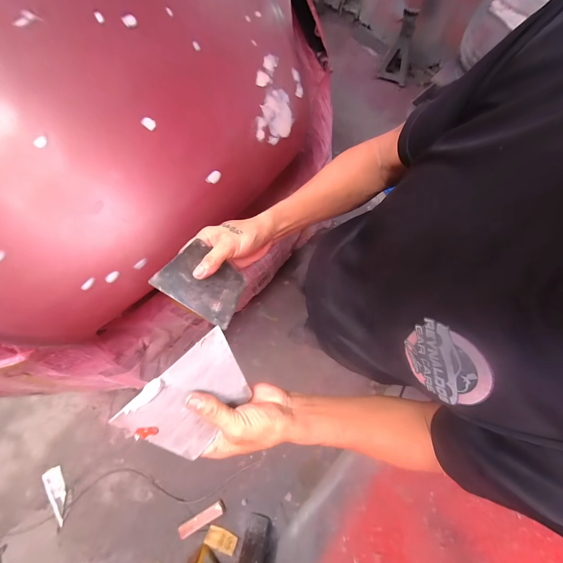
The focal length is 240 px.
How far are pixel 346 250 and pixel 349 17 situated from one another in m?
2.550

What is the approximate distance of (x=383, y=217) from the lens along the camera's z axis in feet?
0.984

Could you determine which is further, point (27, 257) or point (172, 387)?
point (27, 257)

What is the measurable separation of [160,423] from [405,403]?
335 millimetres

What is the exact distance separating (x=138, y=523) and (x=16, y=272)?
1398 mm

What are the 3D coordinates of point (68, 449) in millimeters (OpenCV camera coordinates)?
(-1075, 850, 1204)

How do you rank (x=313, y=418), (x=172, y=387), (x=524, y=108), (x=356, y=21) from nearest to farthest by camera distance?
(x=524, y=108) < (x=172, y=387) < (x=313, y=418) < (x=356, y=21)

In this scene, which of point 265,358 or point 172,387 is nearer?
point 172,387

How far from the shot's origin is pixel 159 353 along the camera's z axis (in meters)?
0.770

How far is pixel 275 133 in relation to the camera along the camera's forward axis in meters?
0.591

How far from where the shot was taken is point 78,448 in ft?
3.968

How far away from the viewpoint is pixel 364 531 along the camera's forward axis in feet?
2.535

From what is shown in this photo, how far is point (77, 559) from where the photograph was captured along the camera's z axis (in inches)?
43.78

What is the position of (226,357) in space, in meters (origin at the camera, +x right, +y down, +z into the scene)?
(-0.068, 0.094, 0.294)

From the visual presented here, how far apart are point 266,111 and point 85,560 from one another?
2001 mm

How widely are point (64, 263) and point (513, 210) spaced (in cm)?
67.1

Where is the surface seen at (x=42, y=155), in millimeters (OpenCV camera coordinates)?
(-471, -248, 469)

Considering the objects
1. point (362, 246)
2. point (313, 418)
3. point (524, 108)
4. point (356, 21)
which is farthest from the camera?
point (356, 21)

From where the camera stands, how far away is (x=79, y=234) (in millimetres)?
474

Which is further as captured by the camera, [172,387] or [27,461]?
[27,461]

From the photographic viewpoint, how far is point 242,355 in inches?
51.36

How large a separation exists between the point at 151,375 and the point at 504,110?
973 millimetres

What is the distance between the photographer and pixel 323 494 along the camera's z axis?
40.80 inches
